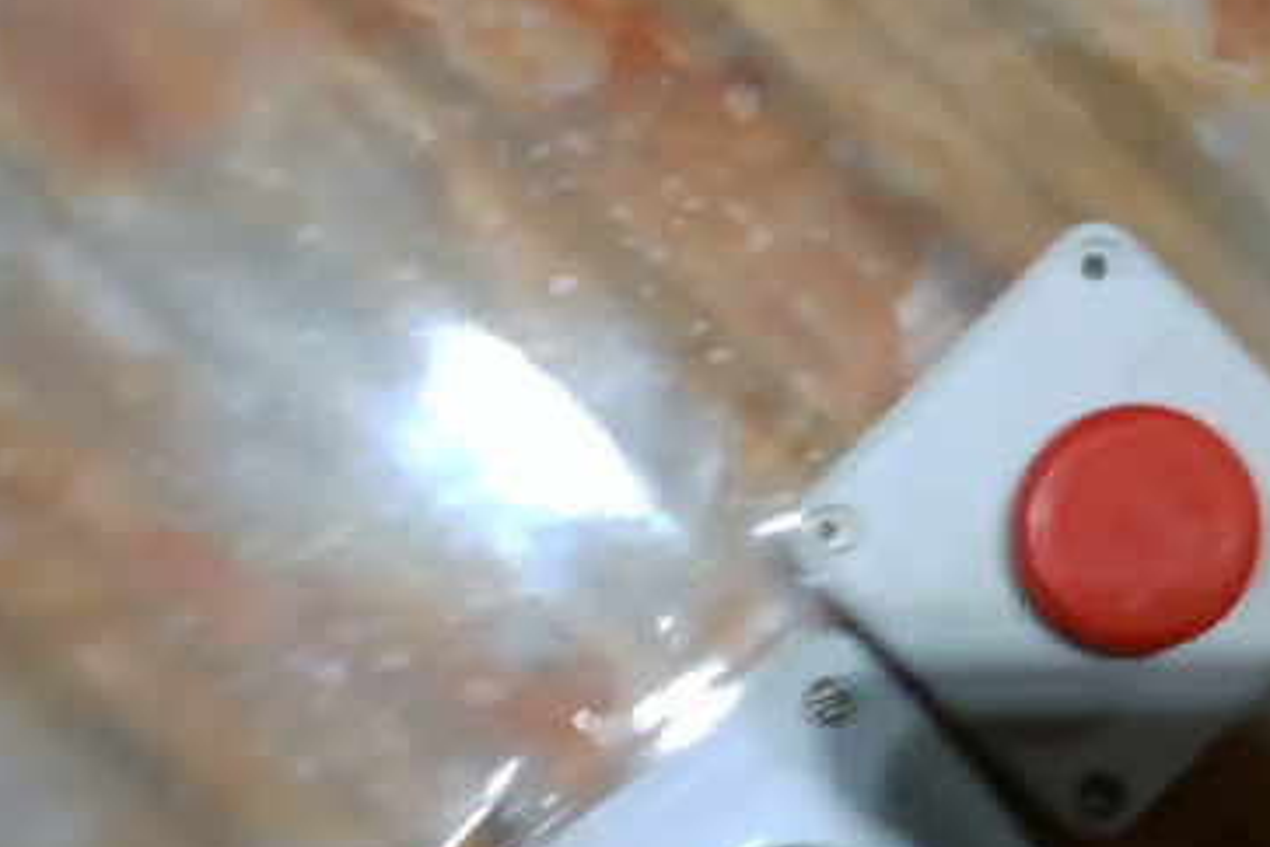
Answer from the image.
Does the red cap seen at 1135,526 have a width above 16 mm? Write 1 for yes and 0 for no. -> 1
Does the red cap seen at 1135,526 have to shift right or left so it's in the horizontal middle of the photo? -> Left.
